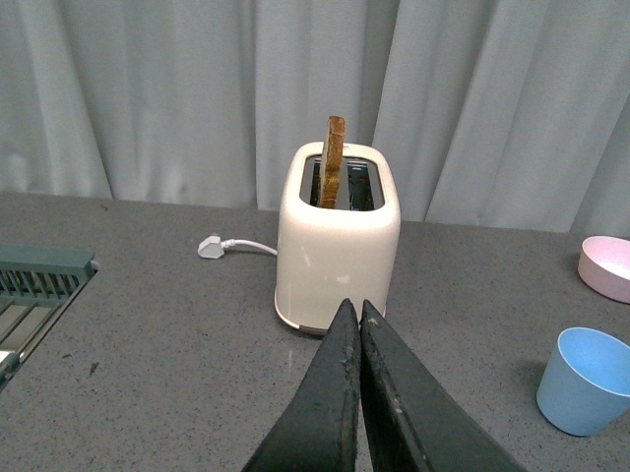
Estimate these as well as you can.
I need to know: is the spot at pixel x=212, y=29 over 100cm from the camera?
nope

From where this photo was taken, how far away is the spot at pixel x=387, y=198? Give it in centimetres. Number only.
42.2

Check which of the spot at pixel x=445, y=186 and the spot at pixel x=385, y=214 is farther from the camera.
spot at pixel x=445, y=186

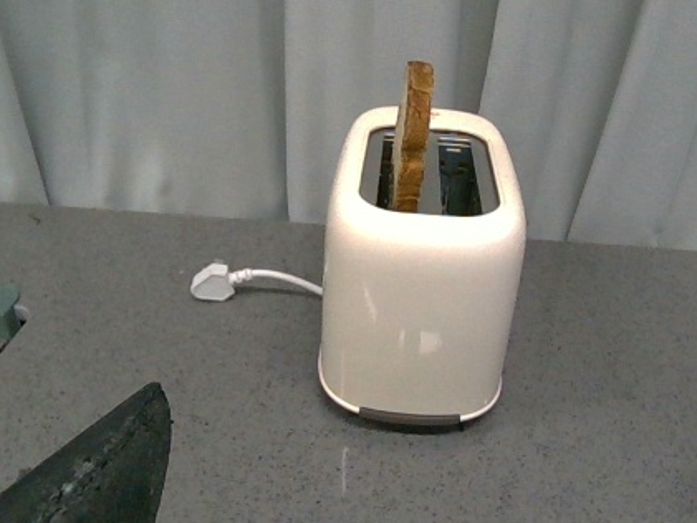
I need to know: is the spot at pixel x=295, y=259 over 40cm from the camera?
yep

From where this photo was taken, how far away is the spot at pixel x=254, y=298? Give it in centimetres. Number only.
61.2

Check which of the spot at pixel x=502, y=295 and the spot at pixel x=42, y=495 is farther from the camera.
spot at pixel x=502, y=295

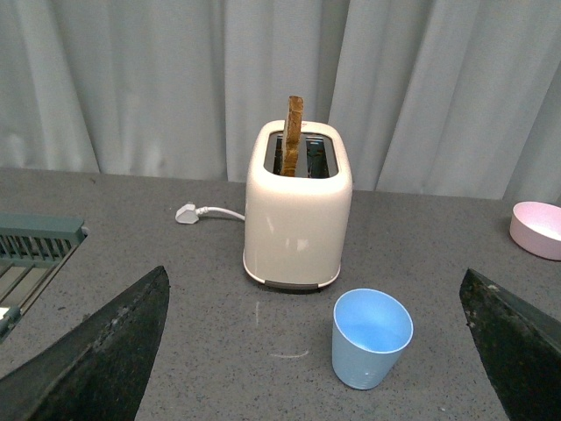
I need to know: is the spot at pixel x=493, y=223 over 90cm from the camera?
nope

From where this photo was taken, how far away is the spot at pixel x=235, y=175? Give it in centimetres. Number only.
72.6

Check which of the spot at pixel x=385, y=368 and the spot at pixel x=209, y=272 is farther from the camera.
spot at pixel x=209, y=272

